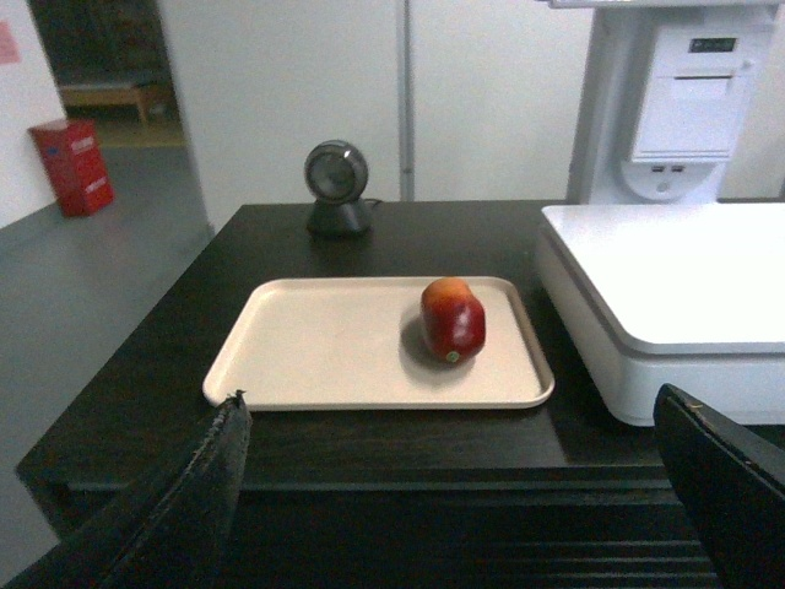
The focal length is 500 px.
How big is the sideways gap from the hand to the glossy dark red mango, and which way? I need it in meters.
The lateral shift required before the jaws line up with the glossy dark red mango is 0.035 m right.
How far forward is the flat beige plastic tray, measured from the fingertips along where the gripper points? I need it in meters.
Along the gripper's pointing direction, the flat beige plastic tray lies ahead of the fingertips by 0.309 m.
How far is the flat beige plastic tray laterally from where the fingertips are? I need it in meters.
Measured left/right from the fingertips, the flat beige plastic tray sits 0.089 m left.
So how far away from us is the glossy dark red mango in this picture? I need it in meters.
From the lens, the glossy dark red mango is about 0.432 m away.
